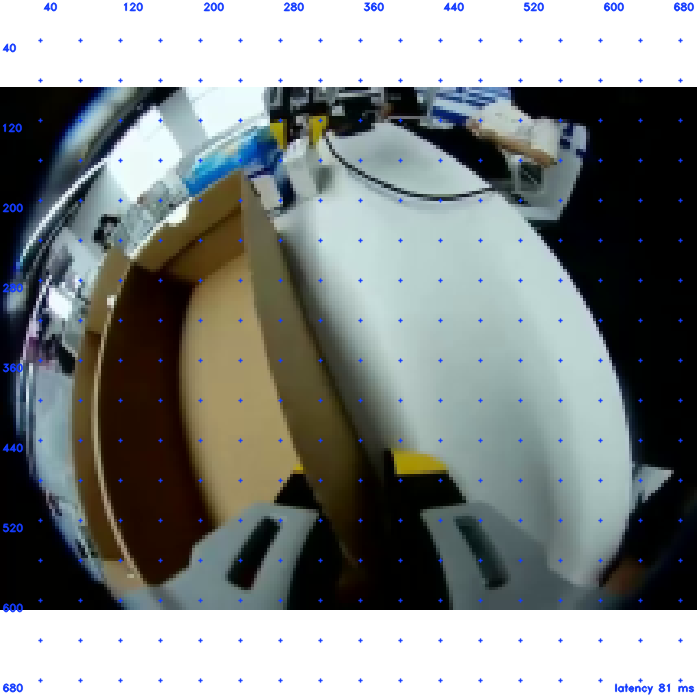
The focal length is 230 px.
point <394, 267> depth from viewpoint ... 173 mm
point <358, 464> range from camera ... 111 mm
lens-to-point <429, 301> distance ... 158 mm
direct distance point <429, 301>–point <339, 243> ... 101 mm
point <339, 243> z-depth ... 194 mm
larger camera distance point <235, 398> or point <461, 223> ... point <461, 223>
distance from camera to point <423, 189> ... 212 mm
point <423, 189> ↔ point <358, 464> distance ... 275 mm
